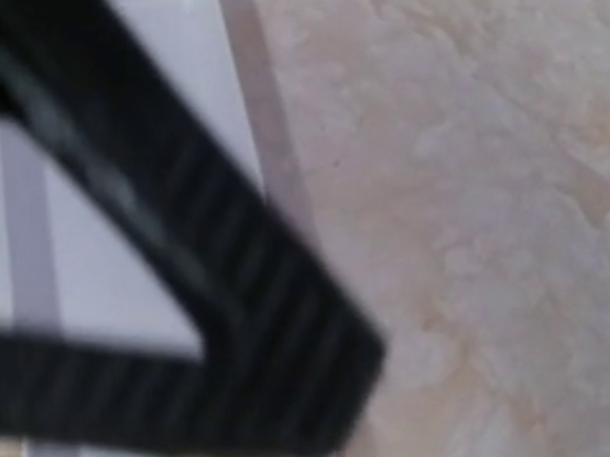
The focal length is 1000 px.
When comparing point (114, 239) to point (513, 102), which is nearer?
point (114, 239)

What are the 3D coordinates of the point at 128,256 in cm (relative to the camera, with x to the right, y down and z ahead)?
(-7.2, 1.2, 40.3)

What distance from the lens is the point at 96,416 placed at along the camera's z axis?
9.0cm

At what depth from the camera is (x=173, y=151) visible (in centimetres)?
9.6

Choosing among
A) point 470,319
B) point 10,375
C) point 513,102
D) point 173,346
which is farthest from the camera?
point 513,102

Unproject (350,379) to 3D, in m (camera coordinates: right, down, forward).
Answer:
(0.005, 0.015, 0.099)

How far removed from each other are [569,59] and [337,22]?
123 mm

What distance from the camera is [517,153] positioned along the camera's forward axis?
468mm

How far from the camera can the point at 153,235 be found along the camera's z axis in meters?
0.10

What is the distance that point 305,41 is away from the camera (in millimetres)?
485

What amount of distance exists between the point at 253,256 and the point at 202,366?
1.2 cm

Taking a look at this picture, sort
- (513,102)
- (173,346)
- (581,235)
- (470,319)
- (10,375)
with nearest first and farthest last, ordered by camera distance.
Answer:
(10,375)
(173,346)
(470,319)
(581,235)
(513,102)

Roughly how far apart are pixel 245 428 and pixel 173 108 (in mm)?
32

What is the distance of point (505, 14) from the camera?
519 millimetres

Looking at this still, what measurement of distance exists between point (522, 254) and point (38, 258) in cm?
20.9

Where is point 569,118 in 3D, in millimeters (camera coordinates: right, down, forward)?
(131, -54, 486)

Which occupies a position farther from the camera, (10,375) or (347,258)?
(347,258)

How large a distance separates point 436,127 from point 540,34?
95 mm

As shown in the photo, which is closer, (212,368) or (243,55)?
(212,368)

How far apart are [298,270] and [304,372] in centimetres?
1.0

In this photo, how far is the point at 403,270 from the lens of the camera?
42.3cm

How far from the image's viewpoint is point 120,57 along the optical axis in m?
0.10

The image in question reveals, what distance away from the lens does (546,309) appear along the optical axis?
42.4 centimetres
